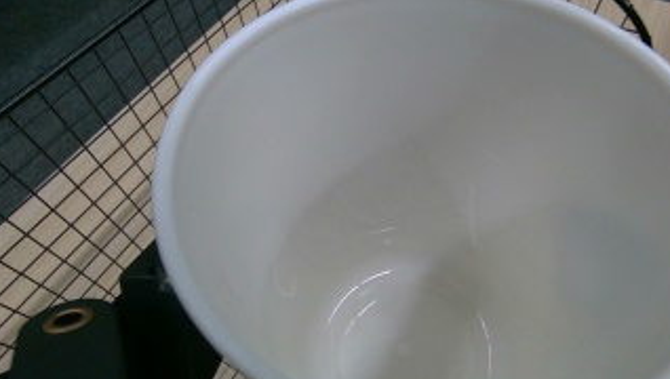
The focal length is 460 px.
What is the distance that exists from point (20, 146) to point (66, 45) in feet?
1.487

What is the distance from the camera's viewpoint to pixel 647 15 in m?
0.407

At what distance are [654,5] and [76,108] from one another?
127.7cm

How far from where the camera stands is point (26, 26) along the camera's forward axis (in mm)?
1553

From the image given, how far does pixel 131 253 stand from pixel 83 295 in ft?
0.124

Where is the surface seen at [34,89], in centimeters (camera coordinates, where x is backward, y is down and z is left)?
(-16.6, -3.5, 10.4)

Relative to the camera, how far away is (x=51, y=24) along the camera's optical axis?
1548 millimetres

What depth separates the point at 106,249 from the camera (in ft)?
1.049

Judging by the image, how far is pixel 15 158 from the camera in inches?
46.01

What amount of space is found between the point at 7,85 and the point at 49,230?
134.3cm

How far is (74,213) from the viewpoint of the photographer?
33.9 cm

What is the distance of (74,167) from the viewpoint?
0.362 meters

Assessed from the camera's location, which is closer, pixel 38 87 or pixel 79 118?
pixel 38 87

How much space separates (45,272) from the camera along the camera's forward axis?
31.5 centimetres

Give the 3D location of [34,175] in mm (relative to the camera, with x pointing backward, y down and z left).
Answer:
(-1142, -33, 709)
